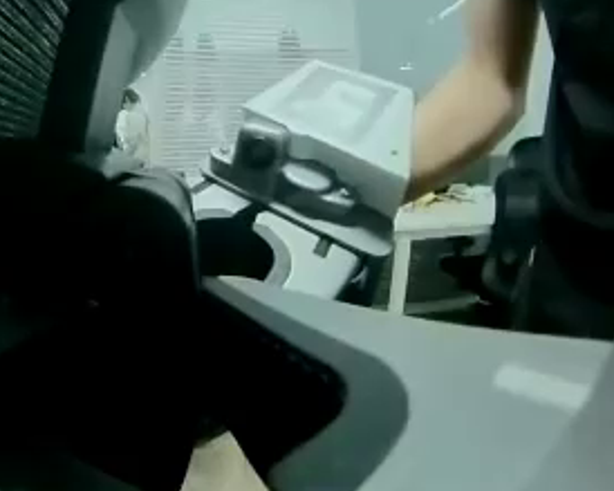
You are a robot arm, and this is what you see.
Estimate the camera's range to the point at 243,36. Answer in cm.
around 187.2 centimetres
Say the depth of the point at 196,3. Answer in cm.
around 173.6 centimetres
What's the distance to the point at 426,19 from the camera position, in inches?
around 81.4 inches
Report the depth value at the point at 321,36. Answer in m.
around 1.968 metres
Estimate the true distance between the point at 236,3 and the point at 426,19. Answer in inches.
around 52.5 inches
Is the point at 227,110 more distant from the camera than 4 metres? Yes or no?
no
